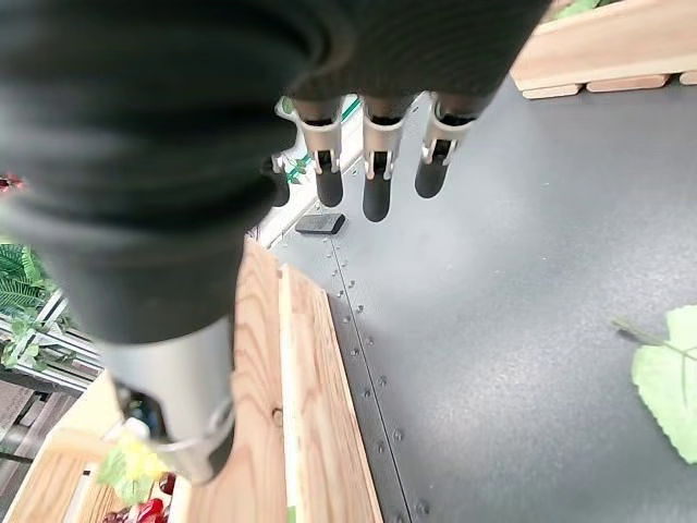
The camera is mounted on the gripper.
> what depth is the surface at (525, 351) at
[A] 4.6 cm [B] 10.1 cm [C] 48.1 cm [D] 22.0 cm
[D] 22.0 cm
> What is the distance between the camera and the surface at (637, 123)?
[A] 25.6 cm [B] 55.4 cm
[A] 25.6 cm
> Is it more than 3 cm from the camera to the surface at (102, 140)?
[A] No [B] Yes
[B] Yes
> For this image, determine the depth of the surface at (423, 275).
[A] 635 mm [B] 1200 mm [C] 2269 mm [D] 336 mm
[D] 336 mm
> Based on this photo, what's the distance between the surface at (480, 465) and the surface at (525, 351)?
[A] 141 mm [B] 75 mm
[B] 75 mm
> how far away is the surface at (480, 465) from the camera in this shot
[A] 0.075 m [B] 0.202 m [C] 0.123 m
[B] 0.202 m
